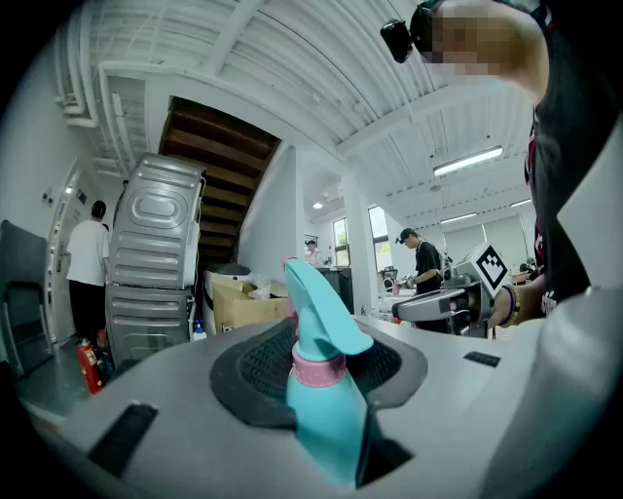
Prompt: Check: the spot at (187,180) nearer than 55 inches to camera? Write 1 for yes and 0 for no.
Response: 1

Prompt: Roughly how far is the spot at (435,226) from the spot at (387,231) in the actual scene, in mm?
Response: About 2217 millimetres, straight-line.

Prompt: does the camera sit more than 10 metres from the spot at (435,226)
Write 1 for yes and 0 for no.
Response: 0

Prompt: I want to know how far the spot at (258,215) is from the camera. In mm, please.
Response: Depth: 2050 millimetres.

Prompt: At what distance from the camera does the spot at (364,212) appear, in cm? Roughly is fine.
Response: That's 187 centimetres.

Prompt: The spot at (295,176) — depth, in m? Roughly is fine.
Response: The depth is 1.43 metres.

